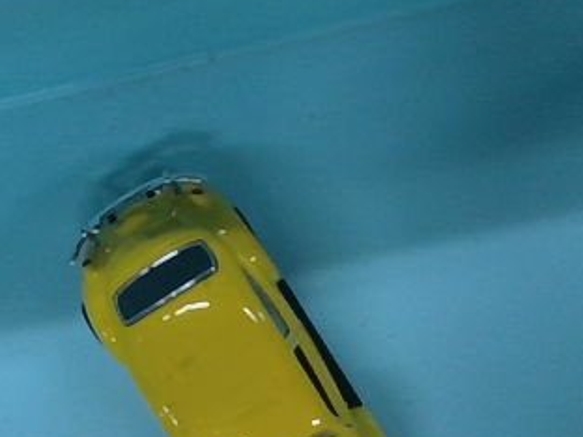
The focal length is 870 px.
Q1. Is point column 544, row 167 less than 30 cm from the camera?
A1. Yes.

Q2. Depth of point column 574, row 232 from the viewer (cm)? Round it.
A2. 23 cm.

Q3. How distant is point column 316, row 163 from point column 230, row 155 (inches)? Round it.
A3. 1 in.

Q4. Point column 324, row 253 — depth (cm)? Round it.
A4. 23 cm.

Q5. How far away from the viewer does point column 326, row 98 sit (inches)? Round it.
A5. 9 in.

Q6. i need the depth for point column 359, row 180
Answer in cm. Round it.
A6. 23 cm.

